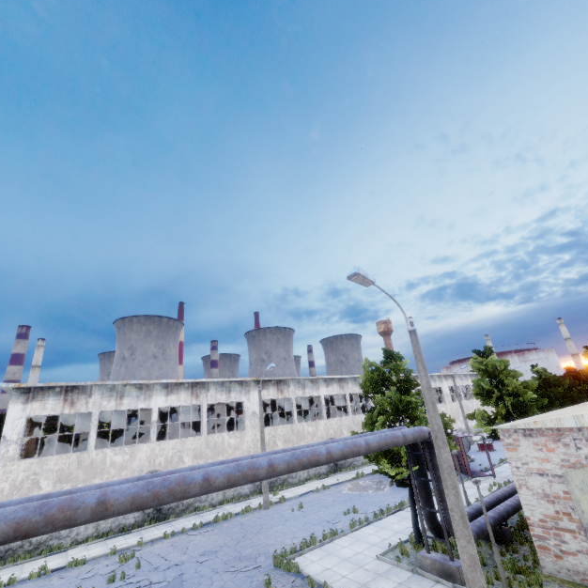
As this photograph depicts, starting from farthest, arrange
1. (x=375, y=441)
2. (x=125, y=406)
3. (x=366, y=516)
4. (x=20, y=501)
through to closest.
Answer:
1. (x=125, y=406)
2. (x=366, y=516)
3. (x=375, y=441)
4. (x=20, y=501)

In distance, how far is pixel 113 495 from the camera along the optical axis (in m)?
6.32

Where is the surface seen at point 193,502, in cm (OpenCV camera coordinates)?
(-789, 1662, 2358)

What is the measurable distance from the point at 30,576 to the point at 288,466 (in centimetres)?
1722

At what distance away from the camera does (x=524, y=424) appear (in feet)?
39.7

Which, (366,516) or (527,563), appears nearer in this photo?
(527,563)

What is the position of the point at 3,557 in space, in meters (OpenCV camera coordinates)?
(-16.77, 15.30, 17.20)

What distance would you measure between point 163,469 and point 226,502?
5.88 meters

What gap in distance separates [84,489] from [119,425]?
37.1 metres

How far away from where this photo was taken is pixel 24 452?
3150 centimetres

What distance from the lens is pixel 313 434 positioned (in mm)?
32105

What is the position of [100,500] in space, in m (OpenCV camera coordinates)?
(-3.98, 4.29, 6.17)

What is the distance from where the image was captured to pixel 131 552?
17040mm

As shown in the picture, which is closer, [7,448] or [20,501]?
[20,501]

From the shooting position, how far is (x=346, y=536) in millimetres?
16166

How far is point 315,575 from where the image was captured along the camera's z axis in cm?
1272

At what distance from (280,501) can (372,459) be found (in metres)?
12.3

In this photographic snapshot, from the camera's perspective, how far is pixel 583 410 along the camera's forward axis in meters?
12.5

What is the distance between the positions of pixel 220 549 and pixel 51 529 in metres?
14.2

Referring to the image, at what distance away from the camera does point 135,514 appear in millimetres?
21294

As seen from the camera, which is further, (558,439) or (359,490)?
(359,490)

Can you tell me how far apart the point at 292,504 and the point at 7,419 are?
66.8 feet

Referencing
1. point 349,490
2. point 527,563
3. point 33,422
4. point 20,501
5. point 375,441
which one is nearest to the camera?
point 20,501
